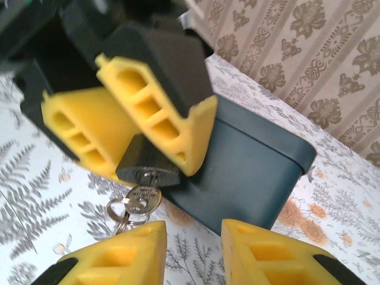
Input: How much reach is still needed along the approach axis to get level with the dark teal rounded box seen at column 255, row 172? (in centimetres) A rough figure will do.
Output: 5 cm
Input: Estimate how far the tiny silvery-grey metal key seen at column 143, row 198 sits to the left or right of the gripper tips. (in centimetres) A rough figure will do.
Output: left: 2 cm
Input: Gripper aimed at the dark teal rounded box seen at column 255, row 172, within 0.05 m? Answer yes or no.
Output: yes
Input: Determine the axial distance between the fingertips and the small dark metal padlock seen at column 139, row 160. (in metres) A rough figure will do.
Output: 0.03 m
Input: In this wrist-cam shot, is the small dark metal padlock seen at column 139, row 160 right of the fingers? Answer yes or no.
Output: no
